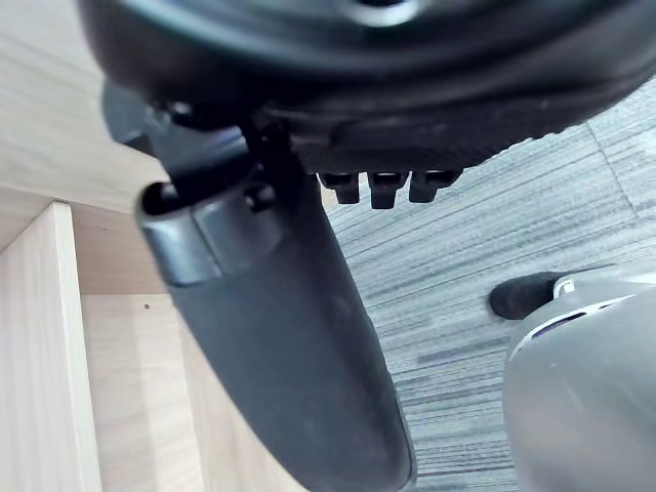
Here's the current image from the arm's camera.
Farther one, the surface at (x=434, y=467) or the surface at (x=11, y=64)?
I think the surface at (x=434, y=467).

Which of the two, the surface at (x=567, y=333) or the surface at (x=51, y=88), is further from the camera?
The surface at (x=51, y=88) is more distant.

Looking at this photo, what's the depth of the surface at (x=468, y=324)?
Its depth is about 22.2 in.

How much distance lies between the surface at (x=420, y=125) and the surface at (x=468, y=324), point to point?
Just about 22.9 in.

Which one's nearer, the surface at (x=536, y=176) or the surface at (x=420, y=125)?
The surface at (x=420, y=125) is closer to the camera.

